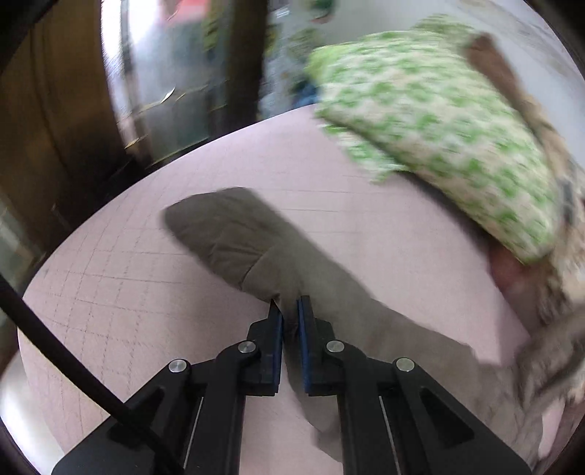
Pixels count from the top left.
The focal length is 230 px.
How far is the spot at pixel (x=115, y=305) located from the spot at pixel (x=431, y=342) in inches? 11.3 inches
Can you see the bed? Yes
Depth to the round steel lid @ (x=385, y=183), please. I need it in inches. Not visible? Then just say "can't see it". can't see it
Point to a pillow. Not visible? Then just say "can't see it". (x=431, y=120)
